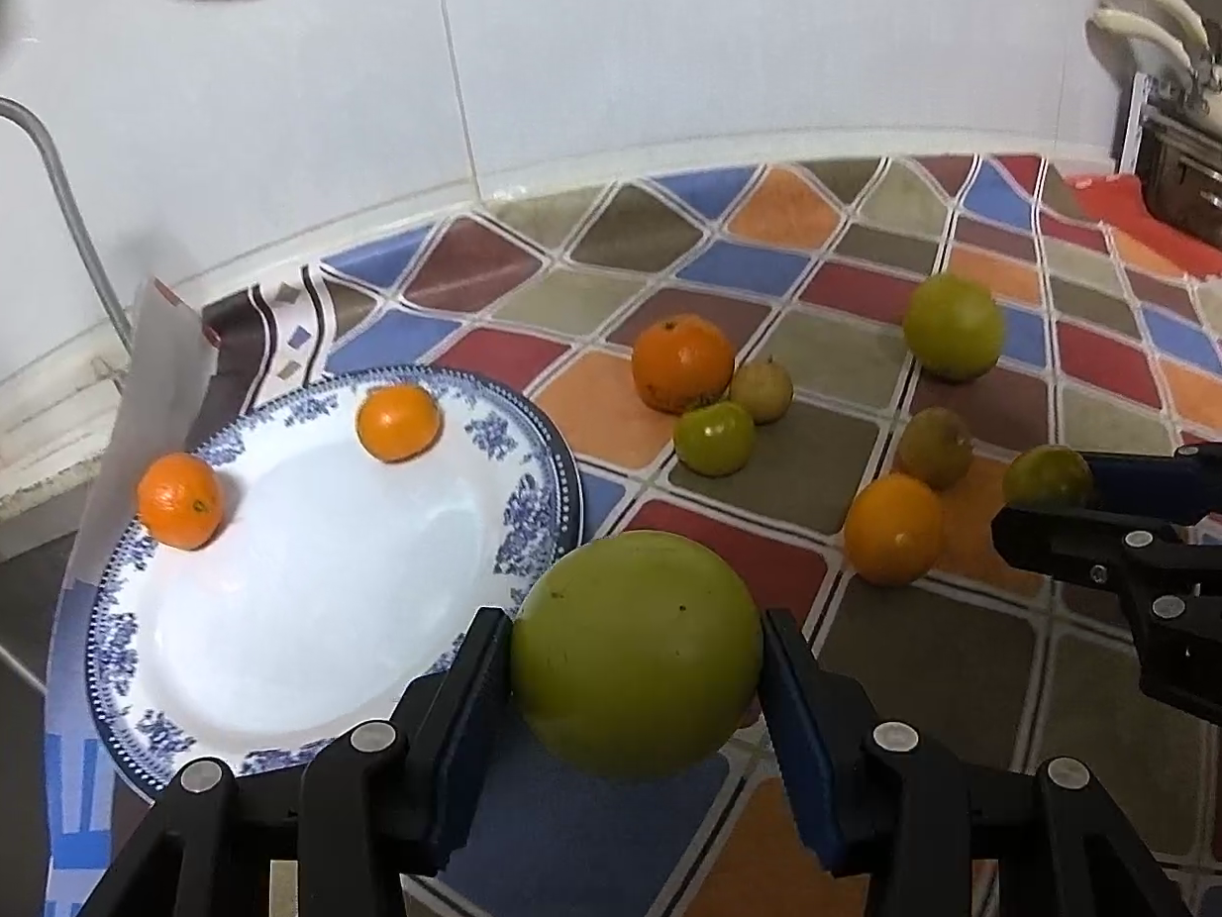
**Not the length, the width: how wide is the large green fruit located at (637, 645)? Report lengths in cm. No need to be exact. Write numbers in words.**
four centimetres

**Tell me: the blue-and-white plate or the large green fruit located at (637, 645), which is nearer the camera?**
the large green fruit

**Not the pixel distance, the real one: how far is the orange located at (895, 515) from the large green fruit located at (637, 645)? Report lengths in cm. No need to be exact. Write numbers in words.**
eleven centimetres

